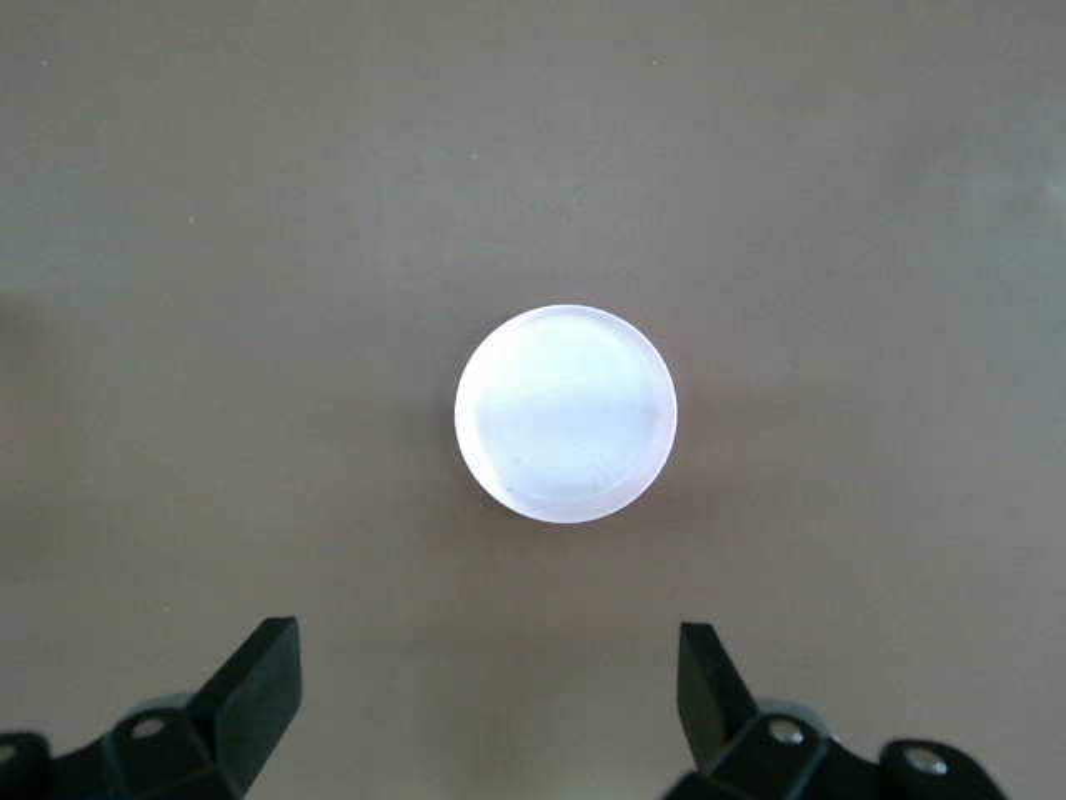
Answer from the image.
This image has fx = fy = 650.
Prompt: Could you estimate how far the plate @ (563, 399) is from the camera?
Response: ~21.5 in

Prompt: Does the plate @ (563, 399) measure less than 20 in from side to side? Write 1 for yes and 0 for no.
Response: 1

